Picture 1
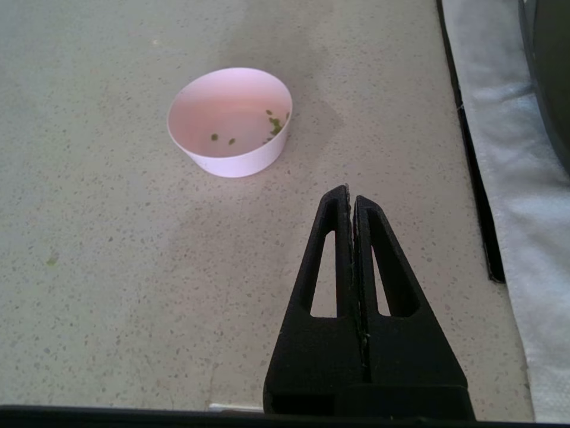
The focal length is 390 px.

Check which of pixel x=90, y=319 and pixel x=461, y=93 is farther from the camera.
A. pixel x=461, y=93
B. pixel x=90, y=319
A.
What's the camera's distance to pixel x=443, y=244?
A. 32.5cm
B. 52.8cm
A.
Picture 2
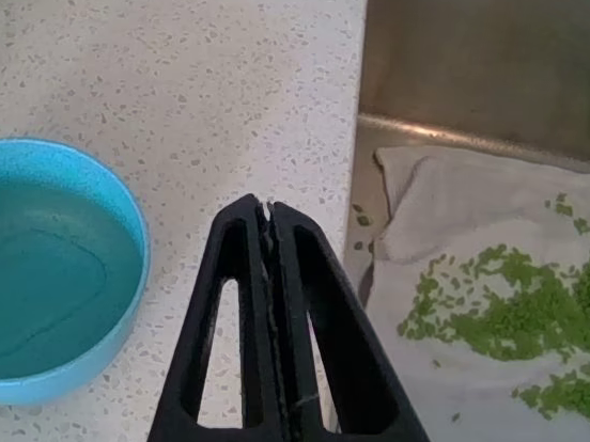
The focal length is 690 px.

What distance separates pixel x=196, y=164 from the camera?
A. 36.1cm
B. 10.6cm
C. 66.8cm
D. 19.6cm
A.
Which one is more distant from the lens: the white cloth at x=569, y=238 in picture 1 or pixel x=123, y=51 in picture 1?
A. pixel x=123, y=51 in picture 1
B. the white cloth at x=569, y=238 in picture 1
A.
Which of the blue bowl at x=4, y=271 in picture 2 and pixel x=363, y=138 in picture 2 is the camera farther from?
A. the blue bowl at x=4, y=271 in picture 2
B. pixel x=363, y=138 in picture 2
B.
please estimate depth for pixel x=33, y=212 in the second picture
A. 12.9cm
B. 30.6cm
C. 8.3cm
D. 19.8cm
B.
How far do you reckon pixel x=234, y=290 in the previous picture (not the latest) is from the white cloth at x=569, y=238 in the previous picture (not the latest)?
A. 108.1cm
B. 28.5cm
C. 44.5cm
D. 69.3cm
B.
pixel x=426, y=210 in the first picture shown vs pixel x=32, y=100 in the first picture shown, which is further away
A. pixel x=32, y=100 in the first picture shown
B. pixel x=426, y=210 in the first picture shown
A.
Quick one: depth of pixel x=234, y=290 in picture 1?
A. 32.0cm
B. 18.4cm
A.
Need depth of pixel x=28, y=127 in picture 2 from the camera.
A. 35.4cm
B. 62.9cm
A.
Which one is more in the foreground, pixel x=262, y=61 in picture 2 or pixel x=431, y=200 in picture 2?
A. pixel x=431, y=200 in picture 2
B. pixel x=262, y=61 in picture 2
B.
